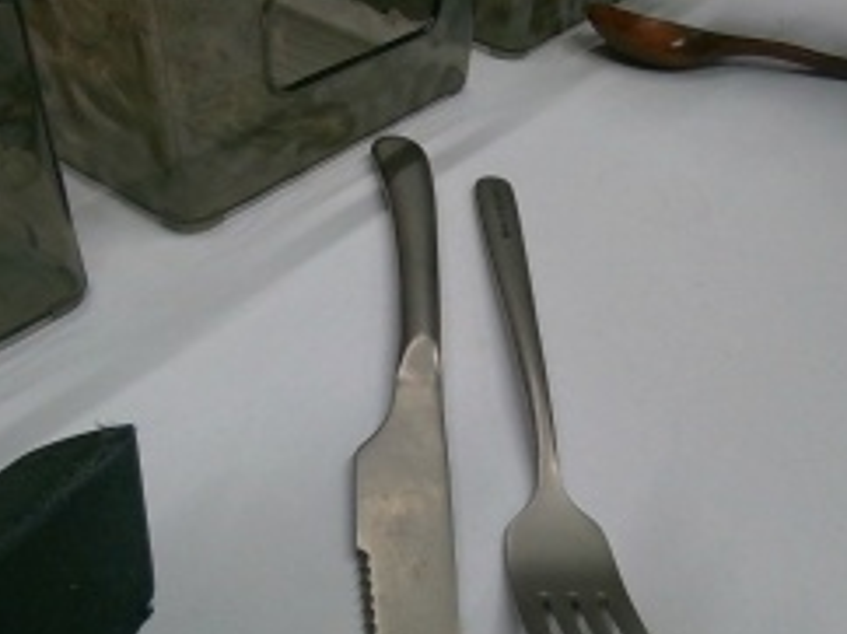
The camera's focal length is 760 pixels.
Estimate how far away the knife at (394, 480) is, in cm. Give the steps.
Physical size ≈ 2.0 cm
Opposite edges: (354, 483), (445, 478)
Apparent size = sqrt((445 - 354)^2 + (483 - 478)^2) = 91 px
Depth = focal length * physical size / apparent size = 760 * 2.0 / 91 = 16.7 cm
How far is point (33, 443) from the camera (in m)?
0.165
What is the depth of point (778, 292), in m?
0.238
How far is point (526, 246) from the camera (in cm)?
24.0
